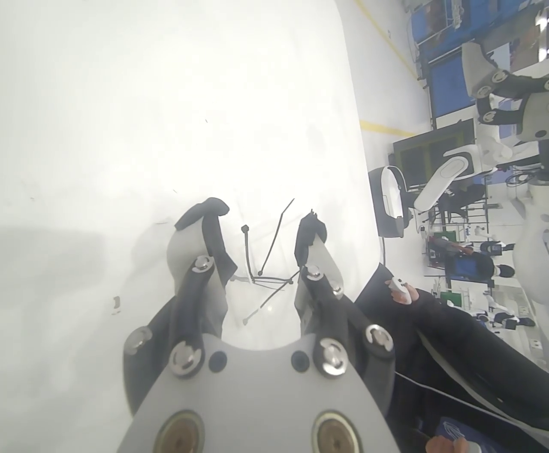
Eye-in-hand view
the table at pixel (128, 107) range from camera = 14 cm
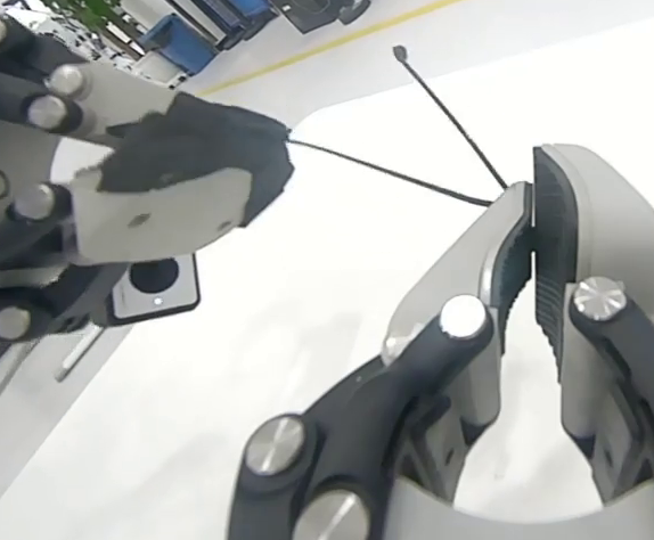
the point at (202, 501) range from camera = 36 cm
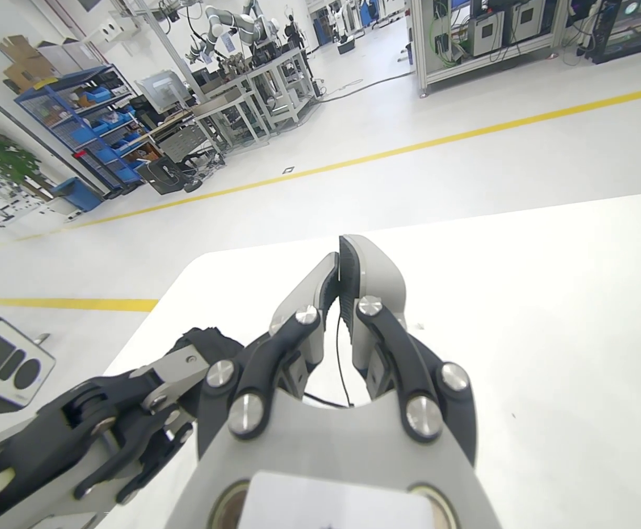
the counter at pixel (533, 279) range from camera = 25 cm
